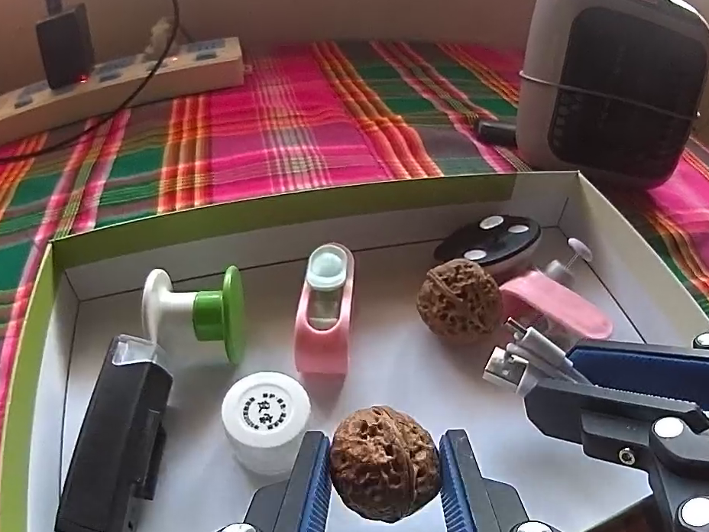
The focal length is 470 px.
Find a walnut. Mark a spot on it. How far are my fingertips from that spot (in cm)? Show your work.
Where the fingertips would meet: at (382, 447), depth ≈ 13.1 cm
Walnut: at (382, 471), depth ≈ 10.4 cm
Forward = object depth − fingertip depth = 10.4 − 13.1 = -2.7 cm
Right of the fingertips ≈ 0.0 cm
Down from the fingertips ≈ -0.1 cm
Distance = √(forward² + right² + down²) = √((-2.7)² + 0.0² + (-0.1)²) = 2.7 cm
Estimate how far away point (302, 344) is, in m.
0.149
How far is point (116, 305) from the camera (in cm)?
17.4
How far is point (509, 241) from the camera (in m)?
0.185
